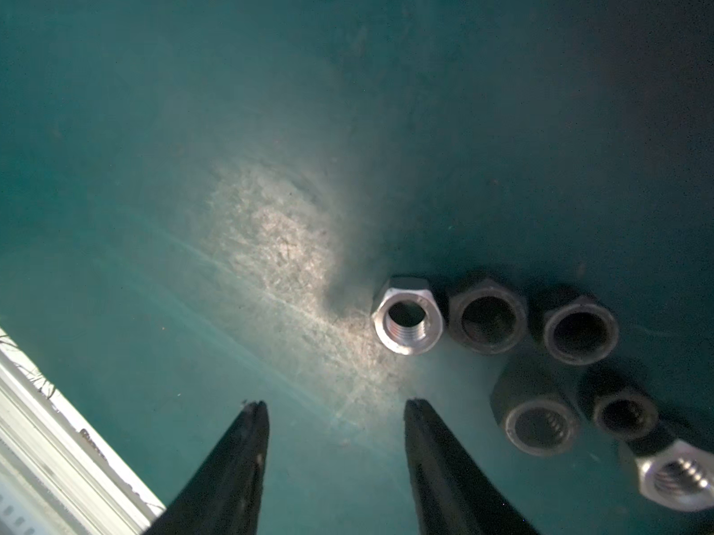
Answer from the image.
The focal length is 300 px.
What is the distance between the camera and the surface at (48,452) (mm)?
173 mm
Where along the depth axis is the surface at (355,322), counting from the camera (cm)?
12.3 cm
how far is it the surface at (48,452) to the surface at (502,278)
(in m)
0.275 m
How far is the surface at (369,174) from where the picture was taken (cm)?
10.7 cm
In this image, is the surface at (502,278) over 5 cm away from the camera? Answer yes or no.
Yes
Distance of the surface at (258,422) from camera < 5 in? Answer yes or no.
Yes
